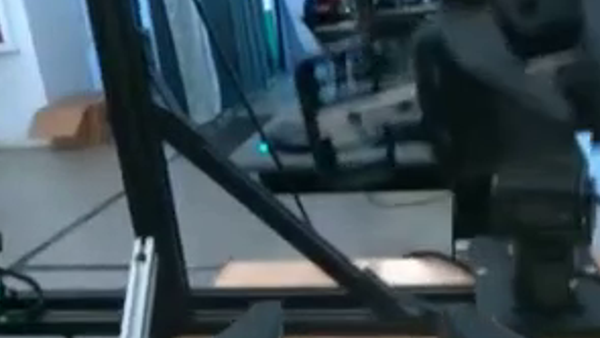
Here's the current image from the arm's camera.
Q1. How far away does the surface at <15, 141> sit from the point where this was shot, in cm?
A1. Somewhere near 546.1cm.

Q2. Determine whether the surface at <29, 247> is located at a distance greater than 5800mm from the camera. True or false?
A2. False

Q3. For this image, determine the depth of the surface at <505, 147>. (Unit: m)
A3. Close to 0.219m.

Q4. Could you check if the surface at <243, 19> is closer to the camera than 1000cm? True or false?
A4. True

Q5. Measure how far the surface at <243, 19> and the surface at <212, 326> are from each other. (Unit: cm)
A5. That's roughly 496.8cm.

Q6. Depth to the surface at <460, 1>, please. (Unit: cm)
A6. The depth is 27.4cm.

